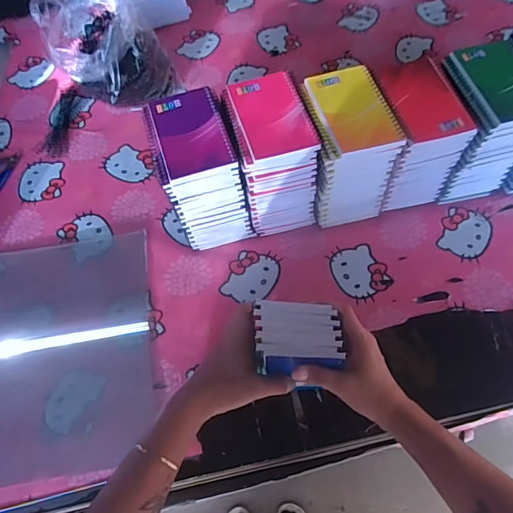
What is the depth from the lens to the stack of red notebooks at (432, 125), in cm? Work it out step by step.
Edge pixels: (425, 57), (432, 202)
Physical span parallel to the image plane ≈ 20.0 cm
Span in the image = √((432 − 425)² + (202 − 57)²) = 145 px
Focal length ≈ 440 px
Depth = focal length × physical span / span in the image = 440 × 20.0 / 145 = 60.7 cm
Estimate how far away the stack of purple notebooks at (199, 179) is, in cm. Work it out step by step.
Edge pixels: (176, 95), (221, 246)
Physical span parallel to the image plane ≈ 21.2 cm
Span in the image = √((221 − 176)² + (246 − 95)²) = 158 px
Depth = focal length × physical span / span in the image = 440 × 21.2 / 158 = 59.0 cm
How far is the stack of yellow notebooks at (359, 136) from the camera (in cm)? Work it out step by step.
Edge pixels: (348, 67), (366, 219)
Physical span parallel to the image plane ≈ 20.6 cm
Span in the image = √((366 − 348)² + (219 − 67)²) = 153 px
Depth = focal length × physical span / span in the image = 440 × 20.6 / 153 = 59.2 cm
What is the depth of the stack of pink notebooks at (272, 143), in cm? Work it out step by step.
Edge pixels: (262, 76), (296, 229)
Physical span parallel to the image plane ≈ 21.4 cm
Span in the image = √((296 − 262)² + (229 − 76)²) = 157 px
Depth = focal length × physical span / span in the image = 440 × 21.4 / 157 = 60.0 cm
